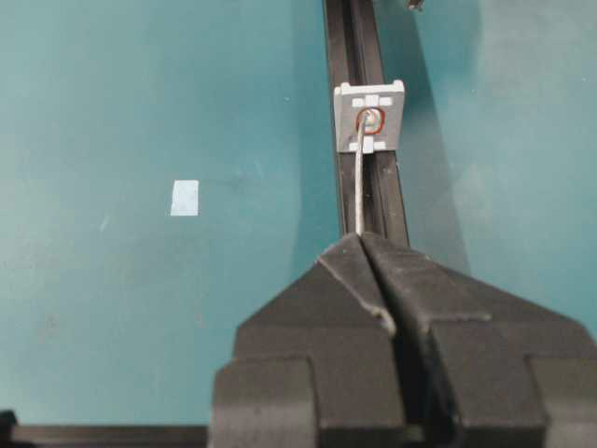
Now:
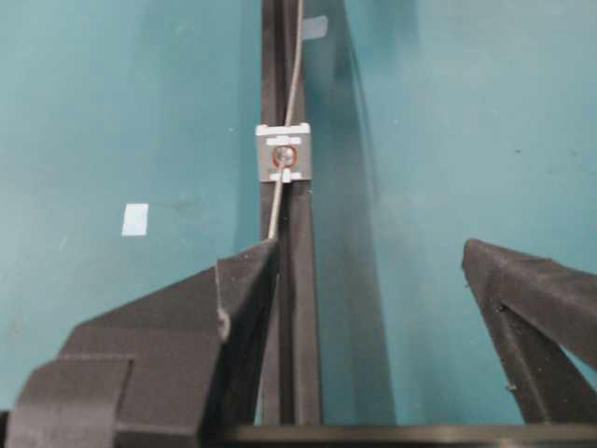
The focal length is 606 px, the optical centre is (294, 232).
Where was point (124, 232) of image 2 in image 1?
[173, 213]
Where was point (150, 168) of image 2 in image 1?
[198, 141]
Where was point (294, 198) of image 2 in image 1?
[378, 172]
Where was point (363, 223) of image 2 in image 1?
[446, 202]
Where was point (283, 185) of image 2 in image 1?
[363, 156]
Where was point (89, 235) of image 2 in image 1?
[132, 217]
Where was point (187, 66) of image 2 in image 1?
[234, 28]
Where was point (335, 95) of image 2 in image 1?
[402, 59]
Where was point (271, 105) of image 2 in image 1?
[343, 67]
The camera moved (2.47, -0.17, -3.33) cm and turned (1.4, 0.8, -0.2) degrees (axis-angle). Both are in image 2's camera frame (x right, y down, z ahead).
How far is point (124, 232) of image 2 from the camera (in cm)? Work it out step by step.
Match in image 1: (173, 213)
Lens distortion: small
Corrected for the turn = (173, 213) rotated by (-1.4, -0.8, 0.2) degrees = (164, 227)
Parallax in x = 164 − 124 = 40 px
Pixels from centre = 164 − 294 = -130 px
Depth = (focal length × move right − pixels from centre × move ahead) ÷ parallax = (606 × 2.47 − (-130) × (-3.33)) ÷ 40 = (1496.82 − 432.9) ÷ 40 = 1063.92 ÷ 40 = 26.6 cm
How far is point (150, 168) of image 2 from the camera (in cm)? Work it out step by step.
Match in image 1: (198, 141)
Lens distortion: small
Corrected for the turn = (198, 141) rotated by (-1.4, -0.8, 0.2) degrees = (190, 156)
Parallax in x = 190 − 150 = 40 px
Pixels from centre = 190 − 294 = -104 px
Depth = (focal length × move right − pixels from centre × move ahead) ÷ parallax = (606 × 2.47 − (-104) × (-3.33)) ÷ 40 = (1496.82 − 346.32) ÷ 40 = 1150.5 ÷ 40 = 28.8 cm
